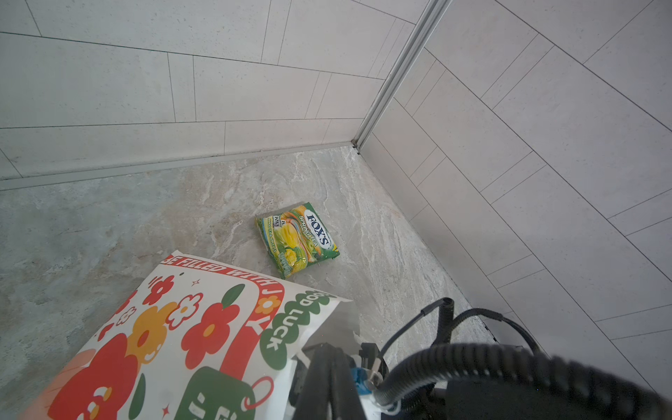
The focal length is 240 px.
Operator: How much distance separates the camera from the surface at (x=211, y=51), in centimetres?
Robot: Its depth is about 40.3 centimetres.
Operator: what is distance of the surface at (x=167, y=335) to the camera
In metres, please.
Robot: That's 0.186 metres.
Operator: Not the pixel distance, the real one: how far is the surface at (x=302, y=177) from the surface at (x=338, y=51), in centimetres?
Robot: About 28.3 centimetres.
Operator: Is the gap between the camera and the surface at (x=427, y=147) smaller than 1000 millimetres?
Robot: yes
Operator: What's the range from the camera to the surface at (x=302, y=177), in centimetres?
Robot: About 62.1 centimetres.
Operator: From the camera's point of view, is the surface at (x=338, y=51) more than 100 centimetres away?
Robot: no
